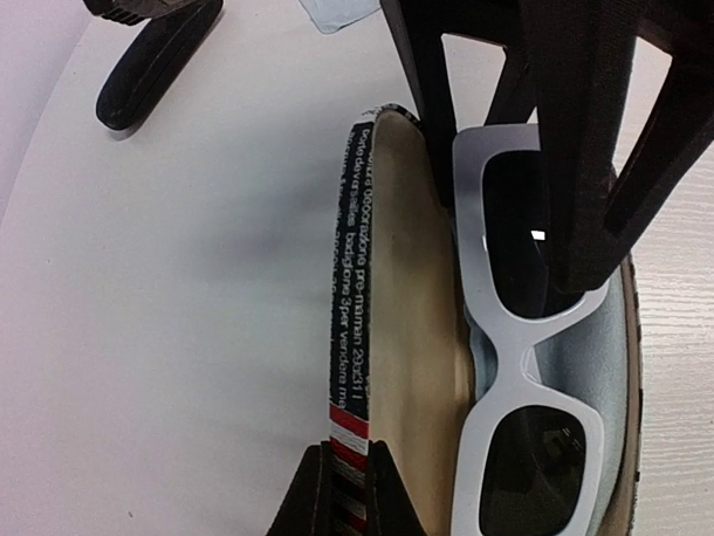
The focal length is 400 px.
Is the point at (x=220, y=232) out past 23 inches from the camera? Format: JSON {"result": false}
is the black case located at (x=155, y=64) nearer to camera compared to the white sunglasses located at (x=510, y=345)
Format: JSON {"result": false}
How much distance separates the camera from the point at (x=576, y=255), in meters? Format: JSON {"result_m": 0.078}
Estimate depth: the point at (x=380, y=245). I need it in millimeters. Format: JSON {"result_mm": 95}
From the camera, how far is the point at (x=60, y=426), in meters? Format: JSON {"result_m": 0.248}
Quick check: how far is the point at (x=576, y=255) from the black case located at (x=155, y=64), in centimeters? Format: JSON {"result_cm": 33.6}
